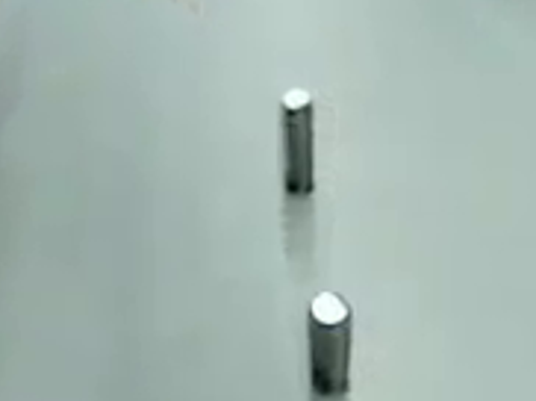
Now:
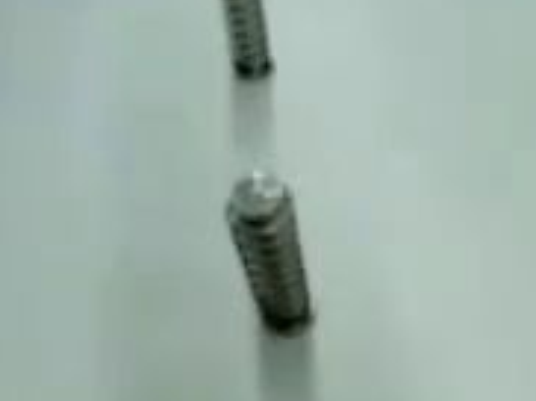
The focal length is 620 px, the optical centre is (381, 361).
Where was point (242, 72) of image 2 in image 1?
[292, 190]
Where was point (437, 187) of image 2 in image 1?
[435, 291]
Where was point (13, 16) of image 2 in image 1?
[82, 101]
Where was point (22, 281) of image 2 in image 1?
[118, 342]
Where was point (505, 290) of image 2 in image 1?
[481, 370]
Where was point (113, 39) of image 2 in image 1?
[178, 141]
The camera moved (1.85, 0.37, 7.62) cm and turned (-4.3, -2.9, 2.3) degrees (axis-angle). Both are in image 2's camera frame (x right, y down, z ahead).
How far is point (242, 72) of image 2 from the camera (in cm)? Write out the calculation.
In image 1: (292, 190)
Lens distortion: too large to triangulate
Depth ≈ 21.5 cm
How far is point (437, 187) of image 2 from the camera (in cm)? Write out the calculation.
In image 1: (435, 291)
Lens distortion: too large to triangulate
Depth ≈ 19.9 cm
